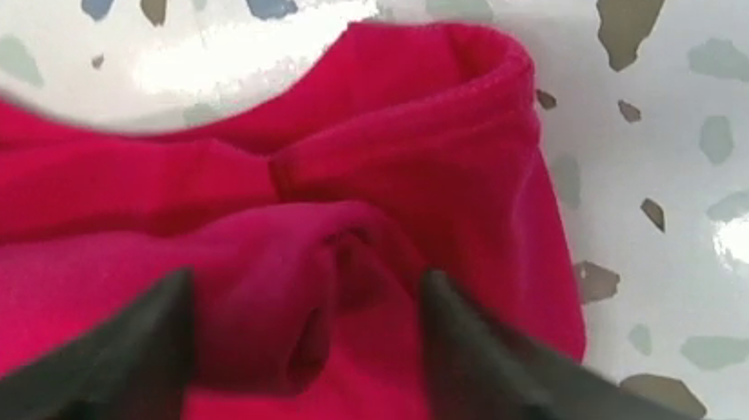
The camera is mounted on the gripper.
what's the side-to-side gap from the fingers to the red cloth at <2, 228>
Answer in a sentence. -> Lining my fingers up with the red cloth at <2, 228> takes a sideways move of 3.9 inches to the left.
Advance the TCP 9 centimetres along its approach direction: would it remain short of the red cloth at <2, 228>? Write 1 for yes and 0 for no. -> 0
